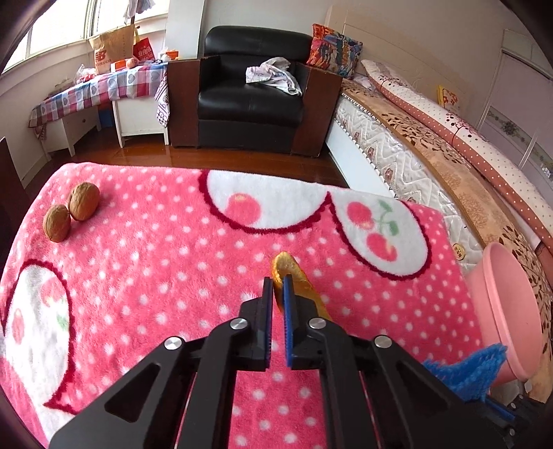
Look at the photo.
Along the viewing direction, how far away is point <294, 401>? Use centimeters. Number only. 9.5
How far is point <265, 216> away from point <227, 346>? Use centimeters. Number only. 12.6
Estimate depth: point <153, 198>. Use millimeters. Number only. 170
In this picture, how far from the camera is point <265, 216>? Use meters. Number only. 0.181
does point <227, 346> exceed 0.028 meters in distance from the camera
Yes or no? Yes
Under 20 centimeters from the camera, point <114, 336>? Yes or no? Yes
